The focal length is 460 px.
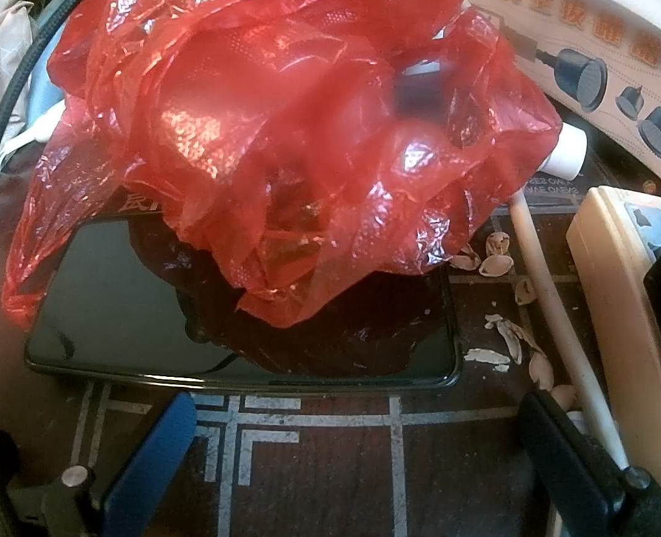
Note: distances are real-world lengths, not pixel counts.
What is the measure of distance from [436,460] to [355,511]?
0.104 feet

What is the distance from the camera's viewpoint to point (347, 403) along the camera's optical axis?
154 mm

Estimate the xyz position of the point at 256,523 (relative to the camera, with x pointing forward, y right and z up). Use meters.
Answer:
(0.128, -0.025, -0.079)

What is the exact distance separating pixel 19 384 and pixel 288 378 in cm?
12.0

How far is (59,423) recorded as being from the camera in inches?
5.86

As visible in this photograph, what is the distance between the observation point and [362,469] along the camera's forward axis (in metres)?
0.139

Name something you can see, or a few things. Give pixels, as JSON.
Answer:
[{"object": "white box", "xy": [625, 45]}, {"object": "black phone", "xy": [121, 307]}, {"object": "power strip", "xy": [625, 294]}]

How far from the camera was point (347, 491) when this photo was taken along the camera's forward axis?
134 millimetres

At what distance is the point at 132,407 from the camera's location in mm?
153

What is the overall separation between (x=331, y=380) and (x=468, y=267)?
7.6 cm

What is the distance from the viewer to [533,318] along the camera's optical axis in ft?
0.555

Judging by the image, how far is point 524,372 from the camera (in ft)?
0.514

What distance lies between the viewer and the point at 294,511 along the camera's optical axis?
0.130 m

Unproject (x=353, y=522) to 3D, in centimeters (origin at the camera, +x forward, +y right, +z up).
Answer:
(12.8, 0.6, -7.8)

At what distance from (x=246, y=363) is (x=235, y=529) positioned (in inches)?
2.24
